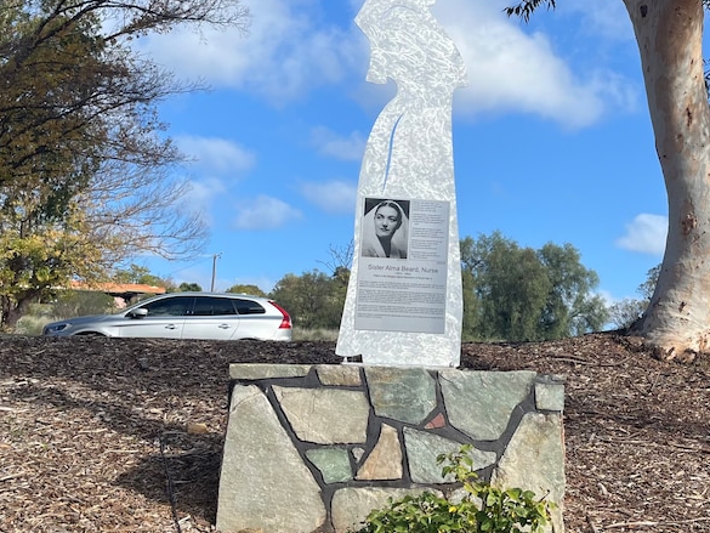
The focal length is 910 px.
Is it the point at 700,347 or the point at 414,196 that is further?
the point at 700,347

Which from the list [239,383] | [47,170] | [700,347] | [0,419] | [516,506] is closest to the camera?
[516,506]

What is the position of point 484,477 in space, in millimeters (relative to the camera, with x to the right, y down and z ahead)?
(759, 1233, 5326)

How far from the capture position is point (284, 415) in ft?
17.4

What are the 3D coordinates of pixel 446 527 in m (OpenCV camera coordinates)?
(0.42, 1.20, 4.20)

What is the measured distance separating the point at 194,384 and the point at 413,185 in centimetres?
325

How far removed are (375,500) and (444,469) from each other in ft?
2.79

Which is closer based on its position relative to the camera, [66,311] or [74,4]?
[74,4]

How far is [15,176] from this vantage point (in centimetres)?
1766

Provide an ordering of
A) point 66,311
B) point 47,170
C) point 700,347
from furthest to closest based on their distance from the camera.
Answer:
1. point 66,311
2. point 47,170
3. point 700,347

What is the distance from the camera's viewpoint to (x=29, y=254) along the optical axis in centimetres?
2737

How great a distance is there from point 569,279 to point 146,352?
28786mm

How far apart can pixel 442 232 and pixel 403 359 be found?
848 millimetres

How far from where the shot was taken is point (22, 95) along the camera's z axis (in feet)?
55.5

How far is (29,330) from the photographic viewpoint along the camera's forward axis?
33.9 m

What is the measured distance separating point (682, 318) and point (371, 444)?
17.1 feet

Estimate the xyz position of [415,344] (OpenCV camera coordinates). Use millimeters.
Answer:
(378, 483, 5675)

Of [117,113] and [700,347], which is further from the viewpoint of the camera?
[117,113]

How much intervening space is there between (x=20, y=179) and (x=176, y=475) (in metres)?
13.7

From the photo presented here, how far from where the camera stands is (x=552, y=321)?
3479cm

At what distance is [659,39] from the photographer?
31.4ft

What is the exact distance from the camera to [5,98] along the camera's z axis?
1651cm

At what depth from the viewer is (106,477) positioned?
579cm
